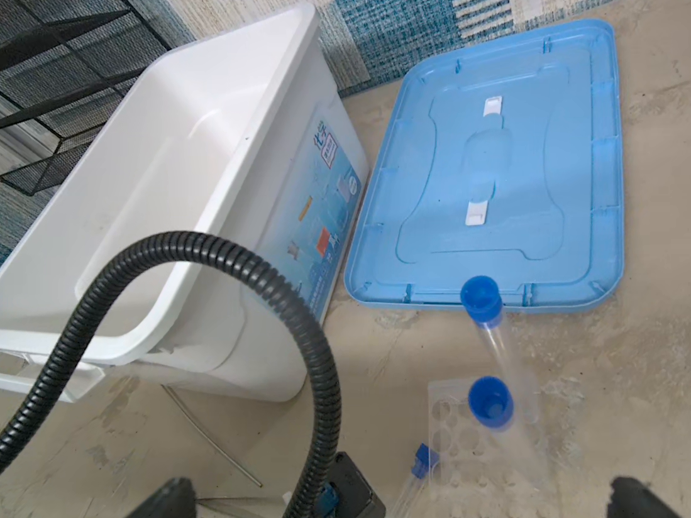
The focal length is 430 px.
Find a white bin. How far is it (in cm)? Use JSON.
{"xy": [227, 97], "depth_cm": 49.1}
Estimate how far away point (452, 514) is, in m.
0.289
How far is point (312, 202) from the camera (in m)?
0.386
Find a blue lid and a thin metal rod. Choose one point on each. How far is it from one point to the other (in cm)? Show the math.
Blue lid: at (495, 191), depth ≈ 40.9 cm
Thin metal rod: at (193, 427), depth ≈ 41.5 cm
Gap in the image plane ≈ 36.3 cm
Depth gap = 41.5 - 40.9 = 0.6 cm
Distance = √(gap in the image plane² + depth gap²) = √(36.3² + 0.6²) = 36.3 cm
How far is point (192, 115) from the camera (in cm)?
50.3
